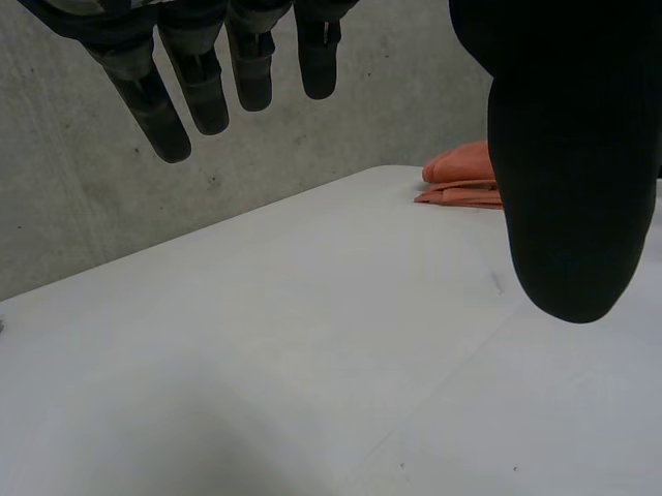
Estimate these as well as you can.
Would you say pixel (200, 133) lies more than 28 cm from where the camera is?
yes
